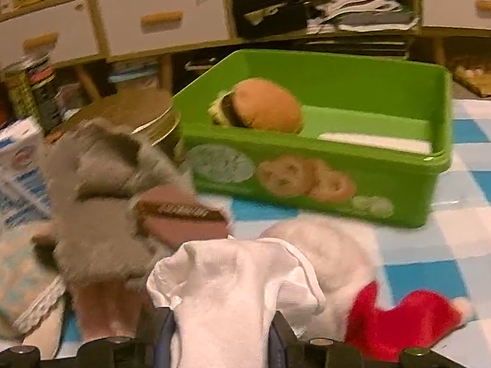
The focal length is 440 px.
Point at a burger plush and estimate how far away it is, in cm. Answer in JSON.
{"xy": [260, 106], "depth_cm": 35.8}
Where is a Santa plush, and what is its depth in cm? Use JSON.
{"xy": [390, 316], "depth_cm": 21.0}
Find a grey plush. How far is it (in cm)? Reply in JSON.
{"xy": [106, 215], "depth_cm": 22.8}
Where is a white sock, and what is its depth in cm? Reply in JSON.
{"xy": [224, 339], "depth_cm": 12.2}
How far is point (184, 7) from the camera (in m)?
1.118
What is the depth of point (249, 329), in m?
0.124
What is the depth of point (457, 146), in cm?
39.2
